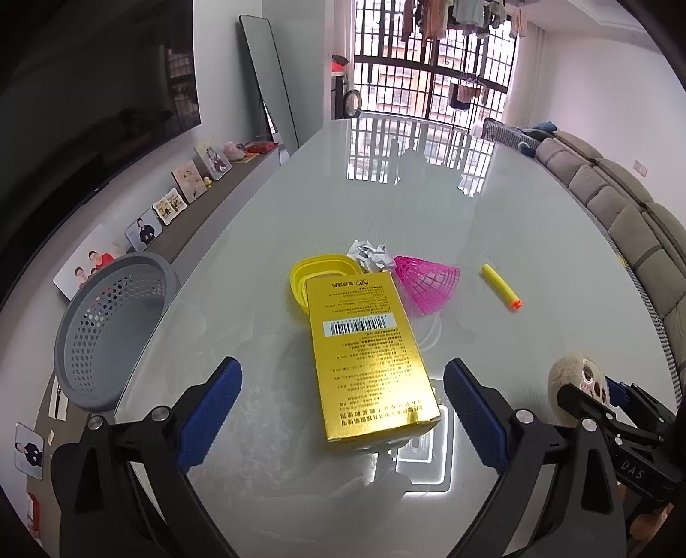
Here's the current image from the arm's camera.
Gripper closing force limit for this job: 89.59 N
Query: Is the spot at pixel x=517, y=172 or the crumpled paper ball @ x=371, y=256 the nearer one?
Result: the crumpled paper ball @ x=371, y=256
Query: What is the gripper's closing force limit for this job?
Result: 89.59 N
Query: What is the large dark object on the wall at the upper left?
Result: A television
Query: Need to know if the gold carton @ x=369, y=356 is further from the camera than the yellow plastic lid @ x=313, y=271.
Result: no
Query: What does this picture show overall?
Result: A gripper's two blue-padded fingers reach toward a few small items on a glossy table in a living room.
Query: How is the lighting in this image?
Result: Bright, with reflections on the tabletop
